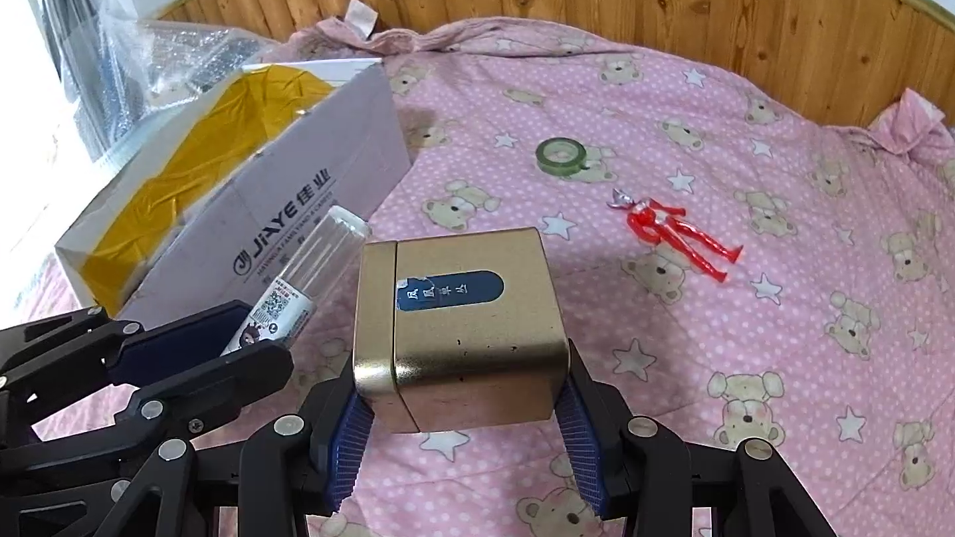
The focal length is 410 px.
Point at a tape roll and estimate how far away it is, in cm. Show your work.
Pixel: (561, 155)
Edges: (535, 156), (586, 156)
Size in the image = 586 − 535 = 51 px
Real size ≈ 4.8 cm
Distance from the camera = focal length × real size / size in the image = 410 × 4.8 / 51 = 38.6 cm
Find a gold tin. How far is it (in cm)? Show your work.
Pixel: (461, 341)
Edges: (354, 342), (561, 322)
Size in the image = √((561 − 354)² + (342 − 322)²) = 208 px
Real size ≈ 5.0 cm
Distance from the camera = focal length × real size / size in the image = 410 × 5.0 / 208 = 9.9 cm
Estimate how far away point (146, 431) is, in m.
0.071
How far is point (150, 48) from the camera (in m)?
0.708
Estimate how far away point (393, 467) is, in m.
0.217
